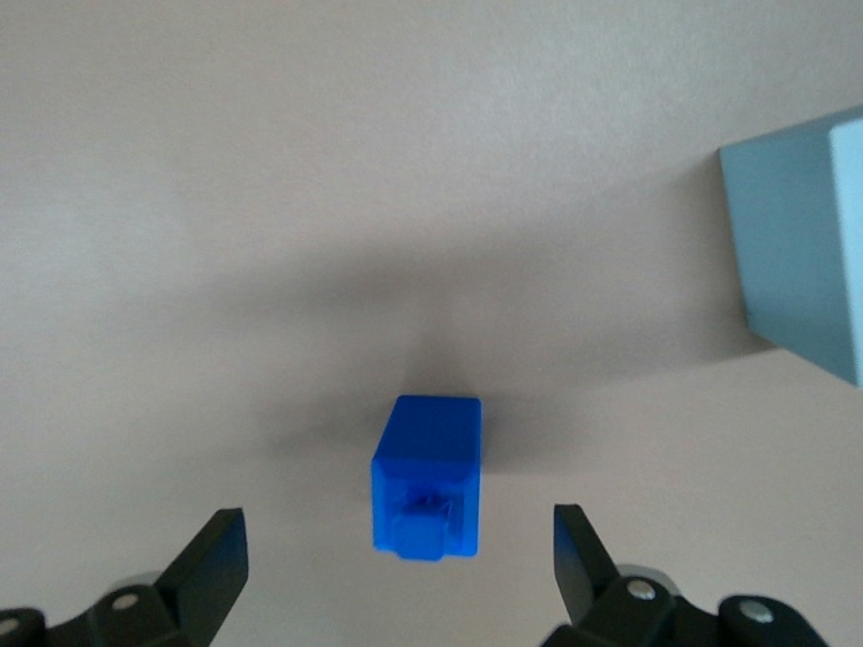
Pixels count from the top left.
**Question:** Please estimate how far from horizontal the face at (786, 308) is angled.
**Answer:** ~90 deg

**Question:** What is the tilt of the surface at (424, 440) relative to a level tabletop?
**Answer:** ~89 deg

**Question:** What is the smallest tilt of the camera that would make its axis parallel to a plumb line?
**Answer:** ~16 deg

